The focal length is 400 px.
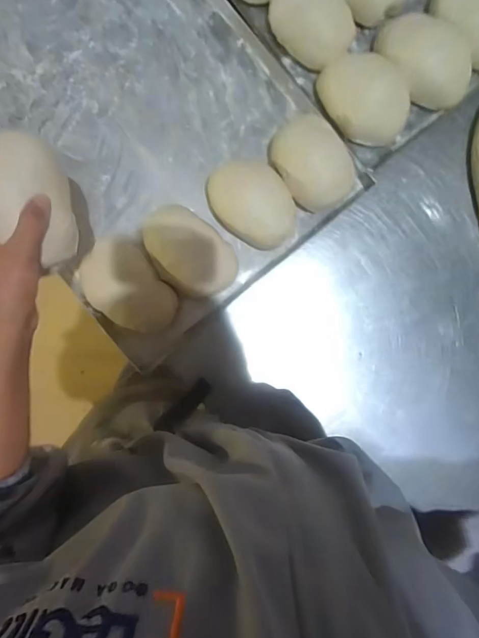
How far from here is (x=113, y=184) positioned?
21.05 inches

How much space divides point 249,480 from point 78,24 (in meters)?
0.63

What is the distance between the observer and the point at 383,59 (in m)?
0.50

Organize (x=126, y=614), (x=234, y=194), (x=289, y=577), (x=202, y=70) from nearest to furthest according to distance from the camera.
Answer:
1. (x=126, y=614)
2. (x=289, y=577)
3. (x=234, y=194)
4. (x=202, y=70)

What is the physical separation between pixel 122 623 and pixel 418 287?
0.51 m

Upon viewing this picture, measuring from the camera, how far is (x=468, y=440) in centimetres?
55.9

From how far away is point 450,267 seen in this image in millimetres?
553

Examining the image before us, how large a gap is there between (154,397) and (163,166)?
315 millimetres

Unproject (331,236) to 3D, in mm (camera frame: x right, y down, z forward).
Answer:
(125, -115, 542)

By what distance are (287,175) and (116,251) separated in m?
0.24

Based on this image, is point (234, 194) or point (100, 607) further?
point (234, 194)

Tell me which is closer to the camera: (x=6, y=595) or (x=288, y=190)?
(x=6, y=595)

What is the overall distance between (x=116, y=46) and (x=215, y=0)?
15.1cm

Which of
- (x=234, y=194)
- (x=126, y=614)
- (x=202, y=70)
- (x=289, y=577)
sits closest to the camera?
(x=126, y=614)

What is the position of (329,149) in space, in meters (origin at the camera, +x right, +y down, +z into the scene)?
(0.109, -0.207, 0.479)

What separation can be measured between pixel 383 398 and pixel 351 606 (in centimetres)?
39.5

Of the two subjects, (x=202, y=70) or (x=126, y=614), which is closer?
(x=126, y=614)

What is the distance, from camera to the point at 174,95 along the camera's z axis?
0.53 m

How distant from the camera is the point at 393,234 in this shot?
0.55 m

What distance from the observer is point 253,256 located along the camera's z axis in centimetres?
53.7

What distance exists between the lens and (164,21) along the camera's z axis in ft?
1.75

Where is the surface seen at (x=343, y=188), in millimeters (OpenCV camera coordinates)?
(132, -168, 506)

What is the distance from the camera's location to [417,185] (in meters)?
0.55
